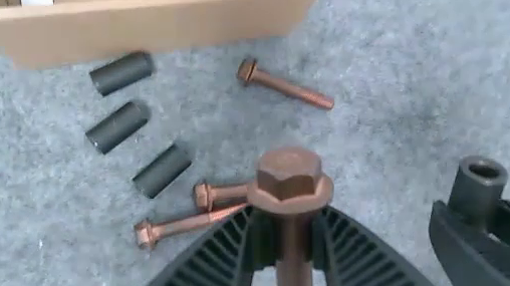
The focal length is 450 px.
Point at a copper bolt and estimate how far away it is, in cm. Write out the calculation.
Location: (248, 73)
Edges: (239, 68), (333, 99)
Apparent size = √((333 − 239)² + (99 − 68)²) = 99 px
Real size ≈ 7.4 cm
Distance from the camera = focal length × real size ÷ apparent size = 450 × 7.4 ÷ 99 = 33.6 cm
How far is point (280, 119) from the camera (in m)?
0.336
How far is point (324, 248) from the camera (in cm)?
11.4
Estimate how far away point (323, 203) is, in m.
0.120
